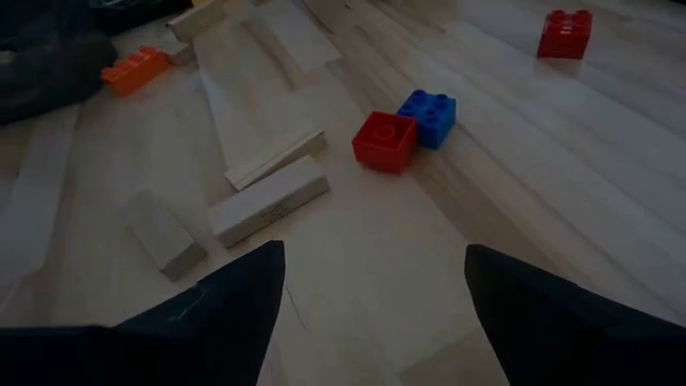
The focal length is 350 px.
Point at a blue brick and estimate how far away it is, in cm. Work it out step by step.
Pixel: (432, 108)
Edge pixels: (405, 101), (449, 130)
Size in pixels = √((449 − 405)² + (130 − 101)²) = 53 px
True size ≈ 3.5 cm
Distance = focal length × true size / size in pixels = 350 × 3.5 / 53 = 23.1 cm
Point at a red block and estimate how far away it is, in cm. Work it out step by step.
Pixel: (384, 140)
Edge pixels: (355, 137), (414, 147)
Size in pixels = √((414 − 355)² + (147 − 137)²) = 60 px
True size ≈ 3.9 cm
Distance = focal length × true size / size in pixels = 350 × 3.9 / 60 = 22.8 cm
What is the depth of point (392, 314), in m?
0.170
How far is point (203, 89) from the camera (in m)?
0.351
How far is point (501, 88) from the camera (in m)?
0.262
